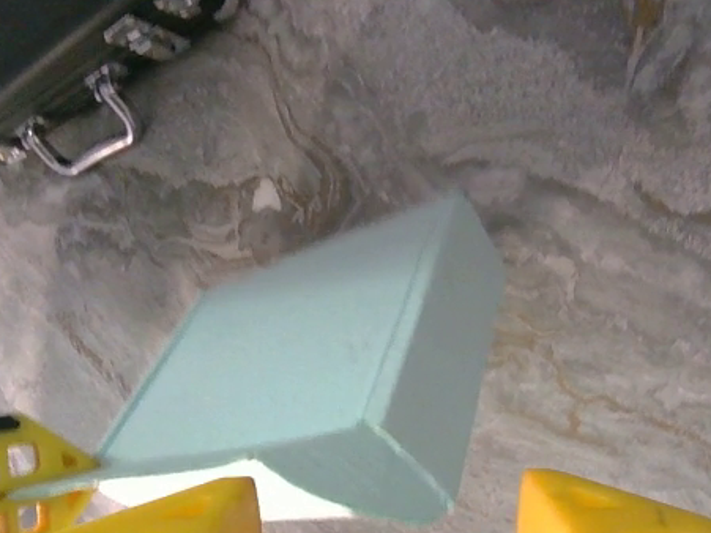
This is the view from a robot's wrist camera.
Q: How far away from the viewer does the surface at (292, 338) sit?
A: 21.1 centimeters
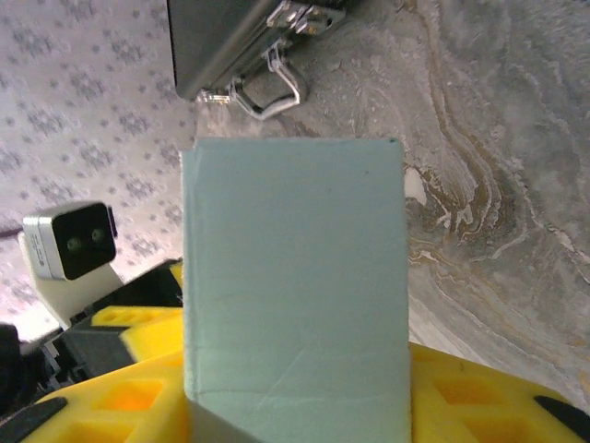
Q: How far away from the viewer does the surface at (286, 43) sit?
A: 24.1 centimeters
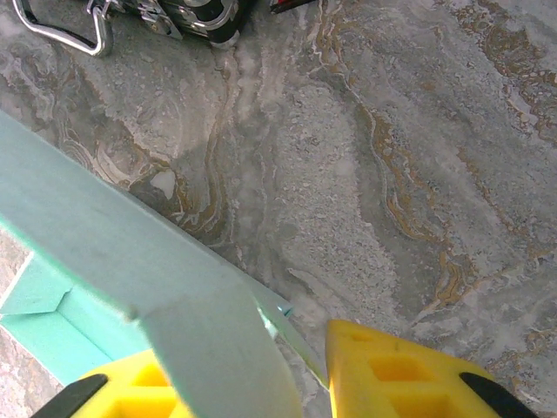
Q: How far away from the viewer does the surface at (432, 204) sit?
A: 20.5 centimeters
